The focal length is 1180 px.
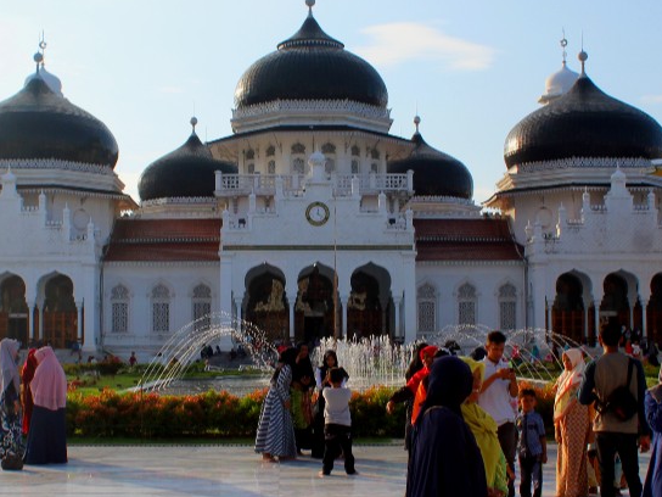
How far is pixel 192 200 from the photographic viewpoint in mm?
50209

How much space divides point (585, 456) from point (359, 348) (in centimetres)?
2478

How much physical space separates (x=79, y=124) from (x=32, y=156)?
7.44ft

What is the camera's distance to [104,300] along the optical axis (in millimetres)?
41874

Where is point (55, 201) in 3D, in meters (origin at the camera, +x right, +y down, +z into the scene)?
(-10.48, -1.78, 44.70)

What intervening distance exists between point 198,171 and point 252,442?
34.5m

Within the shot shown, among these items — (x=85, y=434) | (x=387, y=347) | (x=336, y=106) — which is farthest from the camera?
(x=336, y=106)

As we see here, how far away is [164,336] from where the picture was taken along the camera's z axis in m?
41.4

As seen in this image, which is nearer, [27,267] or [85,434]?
[85,434]

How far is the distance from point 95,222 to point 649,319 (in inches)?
825

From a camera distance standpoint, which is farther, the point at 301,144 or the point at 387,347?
the point at 301,144

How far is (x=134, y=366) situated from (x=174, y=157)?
1621 centimetres

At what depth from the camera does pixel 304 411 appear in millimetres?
14436

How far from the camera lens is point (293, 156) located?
151 ft

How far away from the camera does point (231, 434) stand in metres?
17.7

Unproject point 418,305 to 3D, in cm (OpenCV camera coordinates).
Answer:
(307, 200, 4195)

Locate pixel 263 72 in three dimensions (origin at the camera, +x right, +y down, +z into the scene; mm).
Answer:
(-2666, -6919, 46649)

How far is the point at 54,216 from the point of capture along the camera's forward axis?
4344cm

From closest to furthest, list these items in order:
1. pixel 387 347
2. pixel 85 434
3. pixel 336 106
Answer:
pixel 85 434
pixel 387 347
pixel 336 106

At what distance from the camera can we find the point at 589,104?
4654 cm

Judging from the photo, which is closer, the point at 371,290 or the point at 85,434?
the point at 85,434

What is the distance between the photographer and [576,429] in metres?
10.7

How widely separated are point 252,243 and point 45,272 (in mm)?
7482
